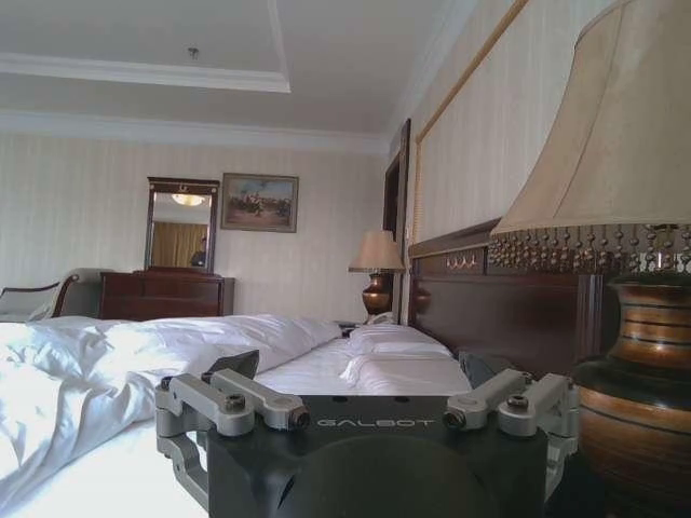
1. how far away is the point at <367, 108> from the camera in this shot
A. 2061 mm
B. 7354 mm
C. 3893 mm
C
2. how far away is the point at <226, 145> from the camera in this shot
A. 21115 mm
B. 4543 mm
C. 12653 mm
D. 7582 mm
B
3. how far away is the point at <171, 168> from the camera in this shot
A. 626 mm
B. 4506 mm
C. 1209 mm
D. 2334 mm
B
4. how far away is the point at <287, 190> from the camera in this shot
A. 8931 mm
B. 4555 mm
B
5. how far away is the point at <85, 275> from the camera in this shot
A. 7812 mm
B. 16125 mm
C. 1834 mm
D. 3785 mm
D
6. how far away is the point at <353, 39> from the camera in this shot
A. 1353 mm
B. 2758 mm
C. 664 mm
B
